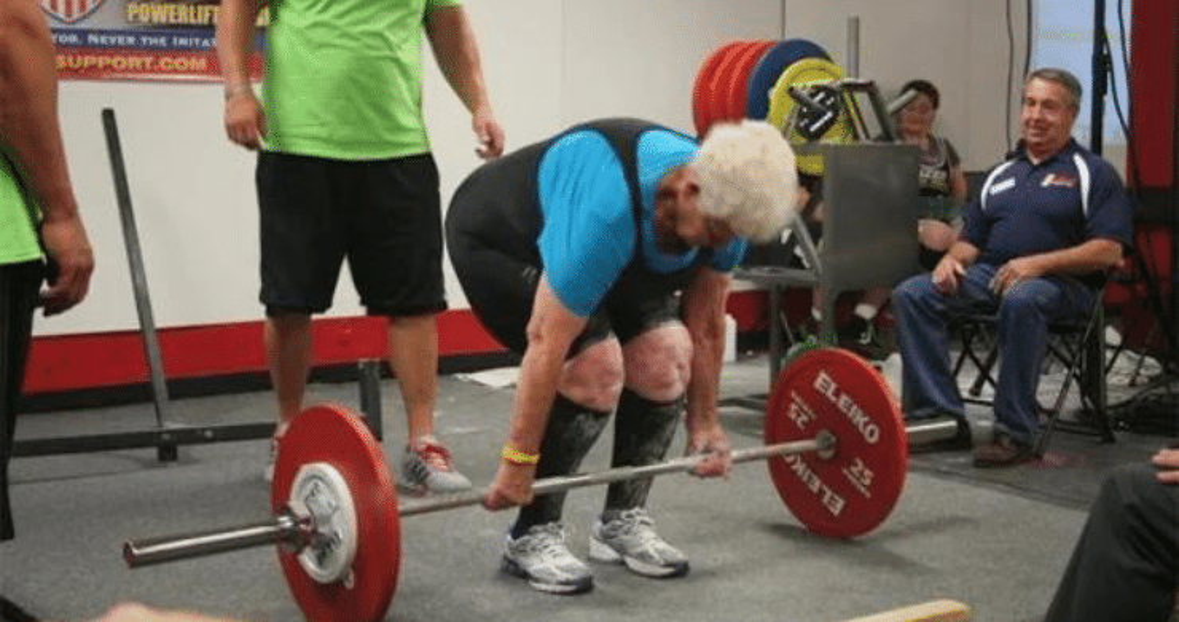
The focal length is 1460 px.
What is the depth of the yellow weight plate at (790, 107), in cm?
453.5
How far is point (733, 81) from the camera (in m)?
4.754
